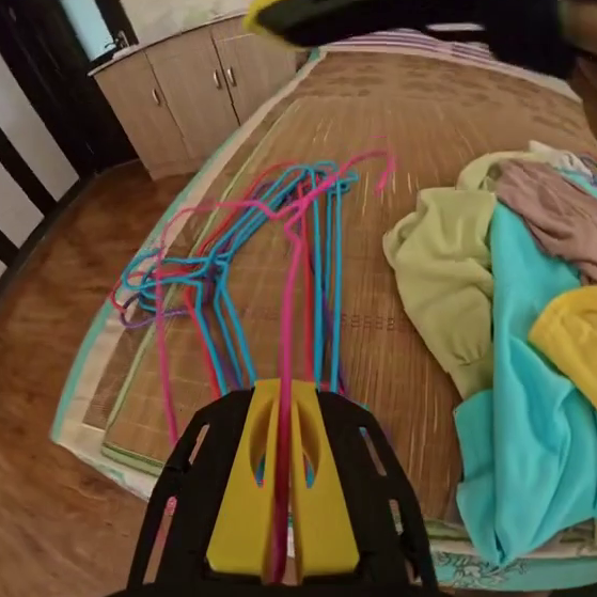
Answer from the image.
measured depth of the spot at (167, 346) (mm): 312
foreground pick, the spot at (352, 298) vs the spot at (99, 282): spot at (352, 298)
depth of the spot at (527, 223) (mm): 315
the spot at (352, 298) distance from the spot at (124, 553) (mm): 961
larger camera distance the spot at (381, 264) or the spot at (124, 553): spot at (124, 553)
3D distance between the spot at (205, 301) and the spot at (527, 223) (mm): 399
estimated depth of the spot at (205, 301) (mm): 334
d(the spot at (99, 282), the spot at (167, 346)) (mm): 1384
